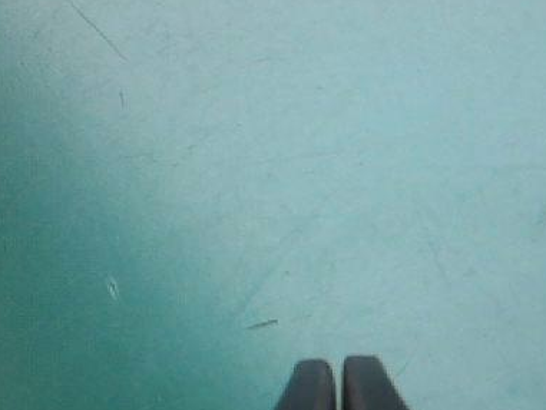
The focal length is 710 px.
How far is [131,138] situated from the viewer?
0.252m

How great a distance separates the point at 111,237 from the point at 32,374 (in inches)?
1.91

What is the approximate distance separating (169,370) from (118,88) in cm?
10.4

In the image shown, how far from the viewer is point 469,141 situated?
0.764ft

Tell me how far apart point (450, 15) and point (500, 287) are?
0.101 meters

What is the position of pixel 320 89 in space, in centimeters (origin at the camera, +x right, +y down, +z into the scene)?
(1.7, -4.0, 24.8)

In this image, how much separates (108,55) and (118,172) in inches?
1.88

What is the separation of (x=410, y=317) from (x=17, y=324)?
0.124 m

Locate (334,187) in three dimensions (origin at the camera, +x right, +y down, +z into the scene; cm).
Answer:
(2.0, -0.6, 23.4)

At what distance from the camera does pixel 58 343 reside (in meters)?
0.228

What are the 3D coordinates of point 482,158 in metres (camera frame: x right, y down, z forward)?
(0.069, -0.015, 0.230)

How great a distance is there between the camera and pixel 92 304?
23.1cm

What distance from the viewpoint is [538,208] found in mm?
221

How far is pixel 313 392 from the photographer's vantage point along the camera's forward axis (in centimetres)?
10.1

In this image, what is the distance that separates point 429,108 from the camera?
24.0 centimetres

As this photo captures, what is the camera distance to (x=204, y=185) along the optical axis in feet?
0.791

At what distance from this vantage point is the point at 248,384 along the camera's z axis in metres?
0.214

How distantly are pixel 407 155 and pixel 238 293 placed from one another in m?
0.072
